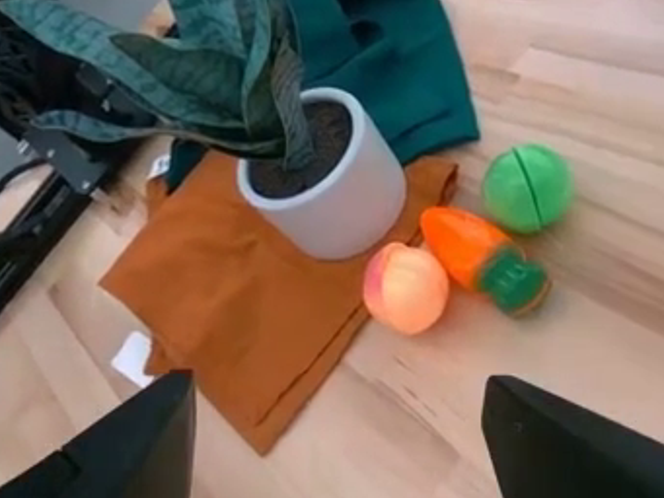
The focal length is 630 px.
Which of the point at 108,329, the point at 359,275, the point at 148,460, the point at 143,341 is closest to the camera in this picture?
the point at 148,460

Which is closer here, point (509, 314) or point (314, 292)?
point (509, 314)

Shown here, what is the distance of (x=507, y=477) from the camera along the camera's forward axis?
101 mm

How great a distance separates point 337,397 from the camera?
1.309ft

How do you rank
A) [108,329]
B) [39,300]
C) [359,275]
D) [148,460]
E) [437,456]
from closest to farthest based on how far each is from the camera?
[148,460] → [437,456] → [359,275] → [108,329] → [39,300]

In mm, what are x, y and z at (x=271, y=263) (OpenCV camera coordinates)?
(-46, 11, 474)

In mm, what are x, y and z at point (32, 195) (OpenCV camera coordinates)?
(-332, -60, 673)

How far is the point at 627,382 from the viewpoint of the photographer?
328 millimetres

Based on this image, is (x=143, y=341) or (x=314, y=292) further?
(x=143, y=341)

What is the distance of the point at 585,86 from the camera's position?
43.3 cm

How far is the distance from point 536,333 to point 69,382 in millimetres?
388

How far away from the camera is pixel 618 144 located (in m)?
0.400

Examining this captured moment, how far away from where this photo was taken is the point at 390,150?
44.7cm

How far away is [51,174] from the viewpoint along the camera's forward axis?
26.60 inches

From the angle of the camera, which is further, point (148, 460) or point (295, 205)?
point (295, 205)

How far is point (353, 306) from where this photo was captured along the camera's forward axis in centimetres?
42.4

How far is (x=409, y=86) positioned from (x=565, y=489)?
1.454 feet

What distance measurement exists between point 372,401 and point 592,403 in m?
0.123

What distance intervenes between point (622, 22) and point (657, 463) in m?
0.436

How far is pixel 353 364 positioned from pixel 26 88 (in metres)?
0.398

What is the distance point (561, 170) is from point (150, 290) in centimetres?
31.2

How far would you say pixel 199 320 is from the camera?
46.3 centimetres

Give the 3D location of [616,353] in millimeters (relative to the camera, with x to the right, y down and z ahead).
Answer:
(146, 55, 337)
